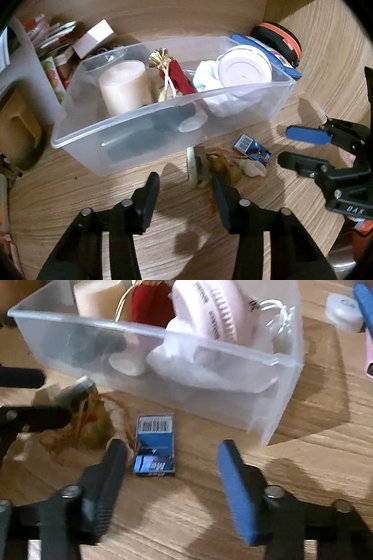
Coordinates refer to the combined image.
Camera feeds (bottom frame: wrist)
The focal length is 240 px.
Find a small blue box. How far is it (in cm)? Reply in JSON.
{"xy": [155, 445], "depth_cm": 16.1}
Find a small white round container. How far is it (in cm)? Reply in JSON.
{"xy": [345, 310], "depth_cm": 24.7}
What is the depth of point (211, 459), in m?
0.158
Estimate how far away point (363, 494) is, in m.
0.119
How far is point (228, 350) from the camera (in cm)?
12.0
